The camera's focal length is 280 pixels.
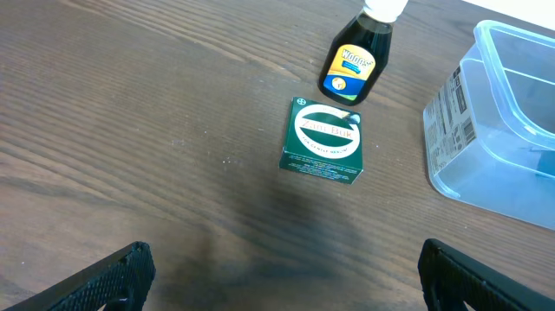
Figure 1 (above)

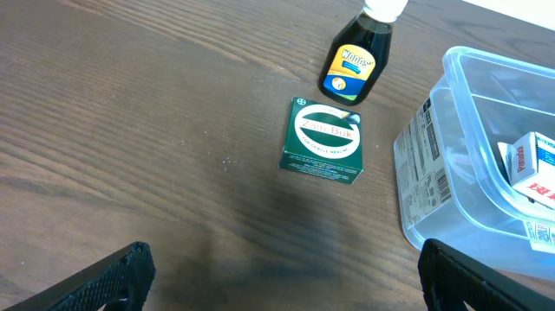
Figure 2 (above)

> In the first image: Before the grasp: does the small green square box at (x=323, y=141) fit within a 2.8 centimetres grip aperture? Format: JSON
{"answer": false}
